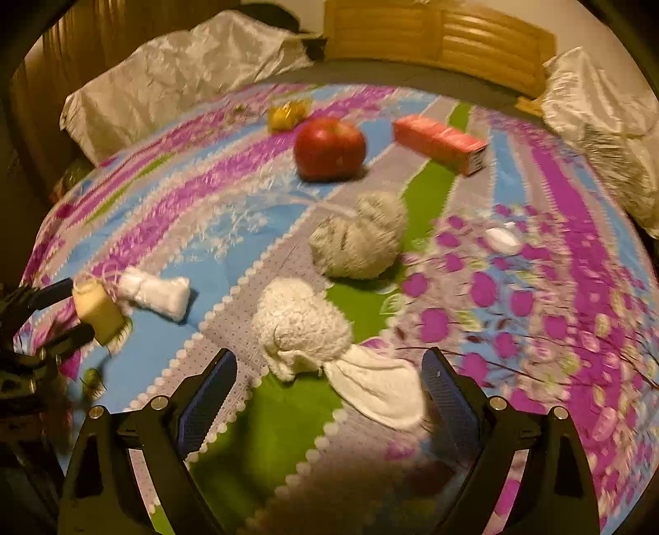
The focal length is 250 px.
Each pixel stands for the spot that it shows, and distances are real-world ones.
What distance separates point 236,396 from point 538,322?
19.4 cm

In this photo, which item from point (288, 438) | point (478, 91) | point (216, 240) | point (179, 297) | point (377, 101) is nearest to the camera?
point (288, 438)

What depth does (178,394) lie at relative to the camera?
7.1cm

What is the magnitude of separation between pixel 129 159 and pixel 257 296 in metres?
0.63

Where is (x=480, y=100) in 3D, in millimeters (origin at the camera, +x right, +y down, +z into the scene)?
(480, -569, 537)

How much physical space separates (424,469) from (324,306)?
0.10 metres

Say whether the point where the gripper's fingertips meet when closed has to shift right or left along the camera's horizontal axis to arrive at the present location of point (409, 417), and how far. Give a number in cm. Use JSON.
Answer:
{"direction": "right", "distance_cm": 3.8}

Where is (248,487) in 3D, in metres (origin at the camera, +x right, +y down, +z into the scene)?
(-0.040, 0.104, 0.090)

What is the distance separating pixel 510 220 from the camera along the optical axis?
0.19 m

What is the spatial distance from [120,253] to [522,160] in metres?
0.56

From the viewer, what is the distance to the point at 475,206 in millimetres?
205

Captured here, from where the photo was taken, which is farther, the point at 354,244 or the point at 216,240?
the point at 216,240

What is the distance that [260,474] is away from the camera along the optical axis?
3.74 inches

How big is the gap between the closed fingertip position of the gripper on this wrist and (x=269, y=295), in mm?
43

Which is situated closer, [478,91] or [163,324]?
[163,324]

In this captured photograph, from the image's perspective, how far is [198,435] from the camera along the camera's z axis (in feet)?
0.22

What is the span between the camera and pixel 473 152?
0.23 m

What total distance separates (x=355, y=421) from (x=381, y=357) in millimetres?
37

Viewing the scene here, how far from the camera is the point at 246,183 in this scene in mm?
254

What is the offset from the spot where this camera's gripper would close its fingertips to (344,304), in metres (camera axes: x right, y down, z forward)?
(0.008, -0.022, 0.022)

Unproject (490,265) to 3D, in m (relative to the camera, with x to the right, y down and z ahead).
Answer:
(0.119, -0.011, 0.159)

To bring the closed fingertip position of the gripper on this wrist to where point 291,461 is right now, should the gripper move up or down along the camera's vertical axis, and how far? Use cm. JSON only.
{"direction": "down", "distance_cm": 5.2}

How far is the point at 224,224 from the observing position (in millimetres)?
210

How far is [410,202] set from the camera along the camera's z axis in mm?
216

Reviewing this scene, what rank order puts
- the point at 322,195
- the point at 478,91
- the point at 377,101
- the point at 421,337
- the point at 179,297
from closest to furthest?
1. the point at 421,337
2. the point at 179,297
3. the point at 322,195
4. the point at 377,101
5. the point at 478,91

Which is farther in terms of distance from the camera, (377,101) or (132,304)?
(377,101)
